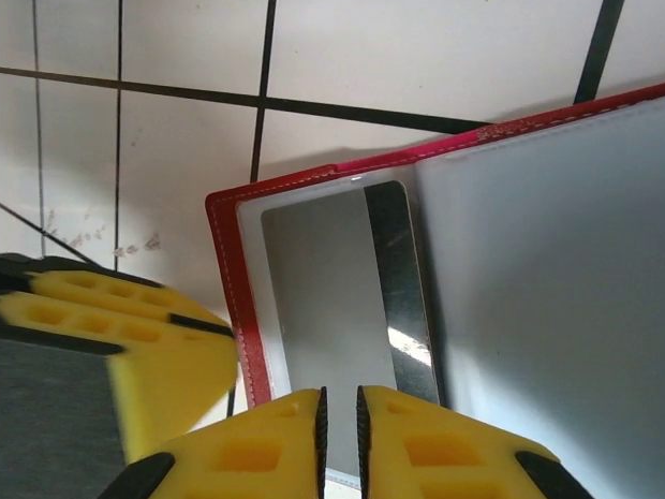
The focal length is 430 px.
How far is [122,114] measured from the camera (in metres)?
0.206

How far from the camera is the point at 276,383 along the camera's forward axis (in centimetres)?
15.3

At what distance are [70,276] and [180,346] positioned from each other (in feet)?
0.165

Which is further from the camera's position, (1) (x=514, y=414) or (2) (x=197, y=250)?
(2) (x=197, y=250)

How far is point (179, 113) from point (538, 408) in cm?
16.8

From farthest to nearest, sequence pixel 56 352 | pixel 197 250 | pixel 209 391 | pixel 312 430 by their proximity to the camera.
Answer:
pixel 197 250, pixel 209 391, pixel 56 352, pixel 312 430

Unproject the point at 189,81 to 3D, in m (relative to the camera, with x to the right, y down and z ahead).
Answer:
(-0.058, -0.068, 0.171)

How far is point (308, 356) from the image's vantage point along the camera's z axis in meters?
0.141

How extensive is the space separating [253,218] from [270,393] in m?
0.065

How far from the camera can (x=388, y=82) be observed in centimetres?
11.9

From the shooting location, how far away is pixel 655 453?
88 mm

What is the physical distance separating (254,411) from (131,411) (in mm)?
43

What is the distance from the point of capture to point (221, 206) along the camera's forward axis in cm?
15.8

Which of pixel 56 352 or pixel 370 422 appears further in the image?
pixel 56 352

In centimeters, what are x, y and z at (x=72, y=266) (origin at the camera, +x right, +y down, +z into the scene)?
(-8.7, 0.6, 14.1)

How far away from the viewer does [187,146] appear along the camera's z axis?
0.583ft

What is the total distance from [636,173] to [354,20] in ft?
0.276

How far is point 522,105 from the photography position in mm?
99

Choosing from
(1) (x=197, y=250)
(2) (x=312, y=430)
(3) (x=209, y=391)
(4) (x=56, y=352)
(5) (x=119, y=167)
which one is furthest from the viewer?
(5) (x=119, y=167)

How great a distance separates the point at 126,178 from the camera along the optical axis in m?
0.211

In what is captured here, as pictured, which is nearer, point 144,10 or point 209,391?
point 209,391

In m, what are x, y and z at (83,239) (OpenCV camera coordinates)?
(-0.148, -0.006, 0.249)

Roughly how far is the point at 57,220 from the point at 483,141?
0.269 meters
